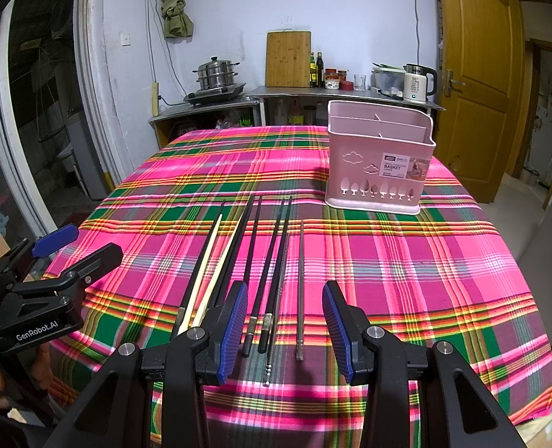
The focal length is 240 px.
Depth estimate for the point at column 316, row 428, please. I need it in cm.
12.6
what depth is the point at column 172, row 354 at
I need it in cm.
6.4
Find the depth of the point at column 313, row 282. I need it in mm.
240
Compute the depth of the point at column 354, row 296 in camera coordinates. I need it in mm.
221
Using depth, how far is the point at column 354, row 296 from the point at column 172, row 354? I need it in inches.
7.7
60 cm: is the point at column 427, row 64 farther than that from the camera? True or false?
True
